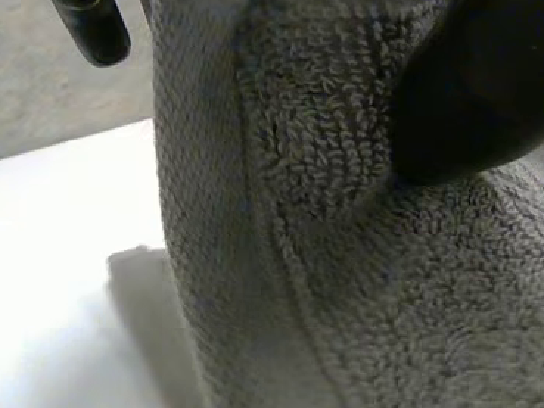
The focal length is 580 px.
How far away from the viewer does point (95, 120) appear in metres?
0.596

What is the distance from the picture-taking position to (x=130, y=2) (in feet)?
1.912

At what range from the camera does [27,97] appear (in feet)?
1.850

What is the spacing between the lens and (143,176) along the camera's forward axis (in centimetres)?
49.0

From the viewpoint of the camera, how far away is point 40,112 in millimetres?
572

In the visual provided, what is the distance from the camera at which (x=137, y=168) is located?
0.502 meters

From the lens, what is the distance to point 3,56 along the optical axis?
1.793ft

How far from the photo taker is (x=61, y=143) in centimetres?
58.3
